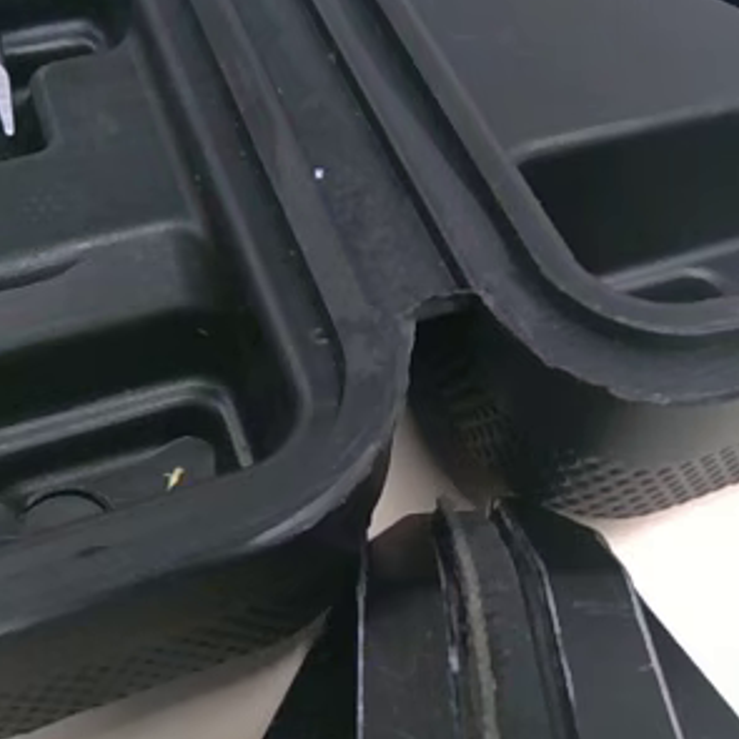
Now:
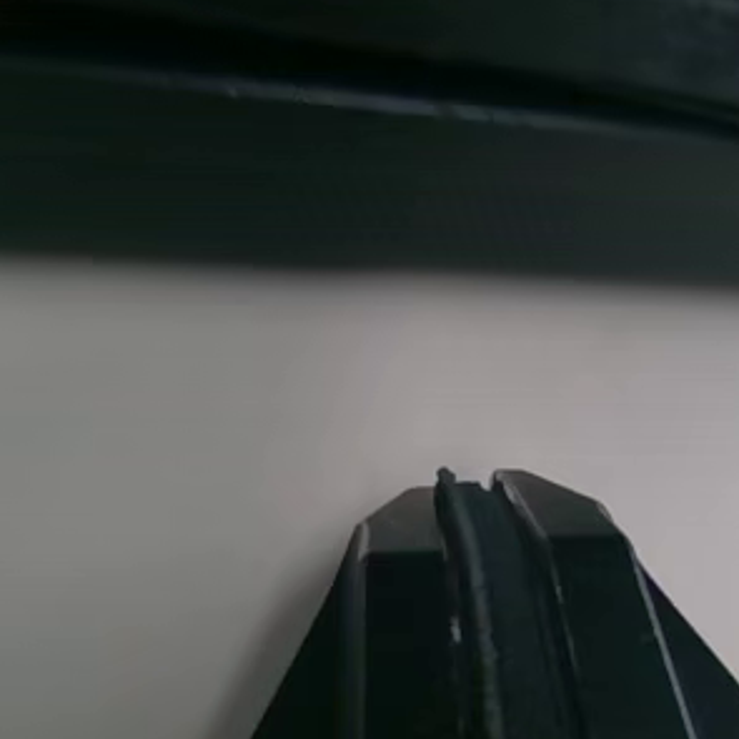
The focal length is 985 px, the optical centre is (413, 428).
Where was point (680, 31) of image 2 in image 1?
moved
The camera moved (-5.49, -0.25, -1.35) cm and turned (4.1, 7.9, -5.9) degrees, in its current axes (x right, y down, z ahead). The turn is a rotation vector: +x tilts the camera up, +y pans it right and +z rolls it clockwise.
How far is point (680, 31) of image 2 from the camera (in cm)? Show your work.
In image 1: it moved, so can't triangulate
Depth by eye: about 8.7 cm
